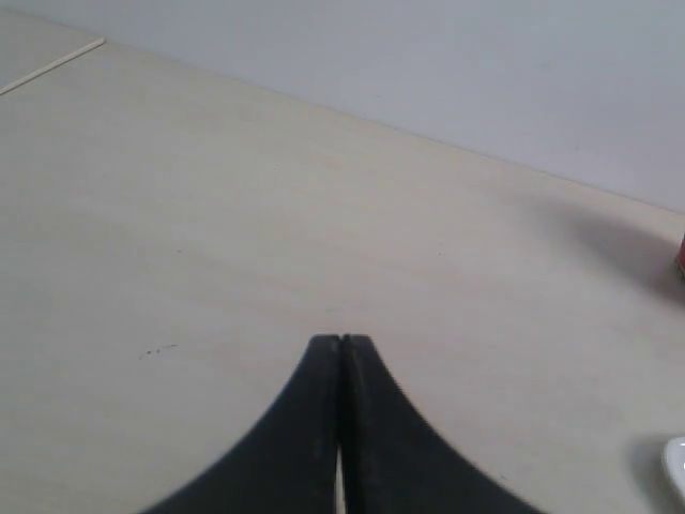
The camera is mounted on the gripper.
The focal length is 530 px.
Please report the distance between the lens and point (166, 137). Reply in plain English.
Measured from the camera, point (166, 137) is 20.5 inches away.
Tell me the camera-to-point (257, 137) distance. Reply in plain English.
The depth of point (257, 137) is 22.3 inches.
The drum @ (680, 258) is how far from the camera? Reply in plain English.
The drum @ (680, 258) is at a depth of 22.0 inches.
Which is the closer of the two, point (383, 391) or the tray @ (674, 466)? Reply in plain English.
Of point (383, 391) and the tray @ (674, 466), nearest the camera position is point (383, 391).
